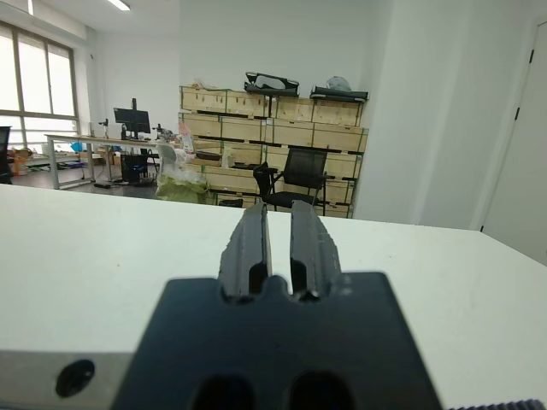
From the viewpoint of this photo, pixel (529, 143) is seven feet away.
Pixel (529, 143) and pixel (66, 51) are twenty-one feet apart.
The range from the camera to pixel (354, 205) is ten feet.
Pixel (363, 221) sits two feet from the camera.
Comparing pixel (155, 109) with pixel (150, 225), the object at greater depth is pixel (155, 109).
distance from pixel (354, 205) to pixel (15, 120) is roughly sixteen feet
